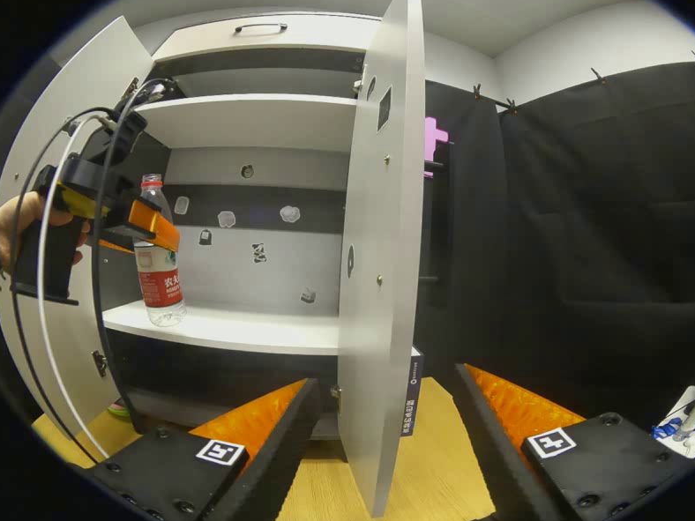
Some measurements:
**Looking at this photo, what's the depth of the surface at 392,131? Give it in cm. Just the number.**
20.5

**Looking at this photo, what's the depth of the surface at 233,240? Give it in cm. Just the number.**
69.4

**Looking at this photo, what's the depth of the surface at 206,81? Give it in cm. Just the number.**
51.9

**Looking at this photo, what's the depth of the surface at 525,120? Give it in cm. Just the number.**
94.5

**Looking at this photo, what's the depth of the surface at 310,231? Give it in cm. Just the number.**
73.1

**Looking at this photo, what's the depth of the surface at 521,402? Give it in cm. Just the number.**
8.7

